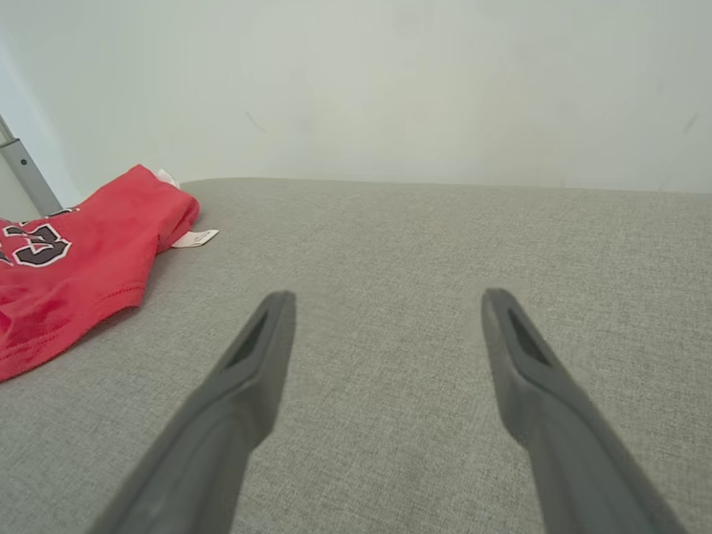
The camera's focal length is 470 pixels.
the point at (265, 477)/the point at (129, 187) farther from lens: the point at (129, 187)
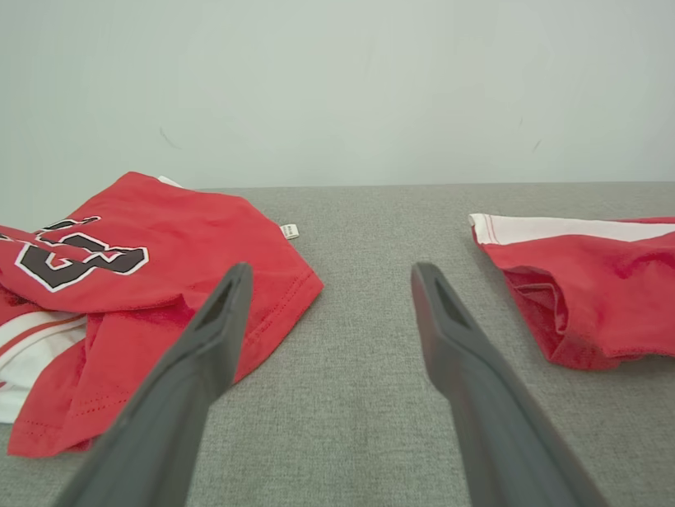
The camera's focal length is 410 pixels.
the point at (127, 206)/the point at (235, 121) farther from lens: the point at (235, 121)
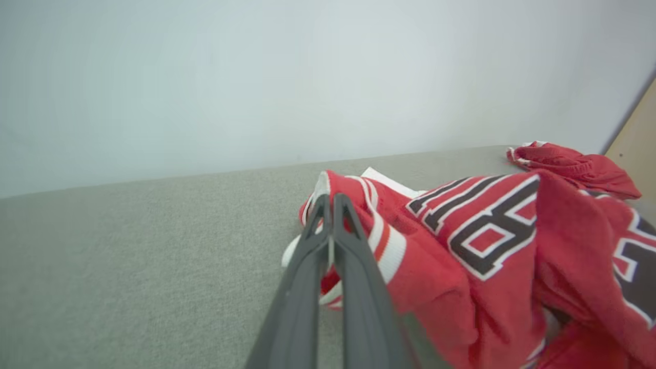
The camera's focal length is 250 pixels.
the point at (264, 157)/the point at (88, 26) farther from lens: the point at (264, 157)
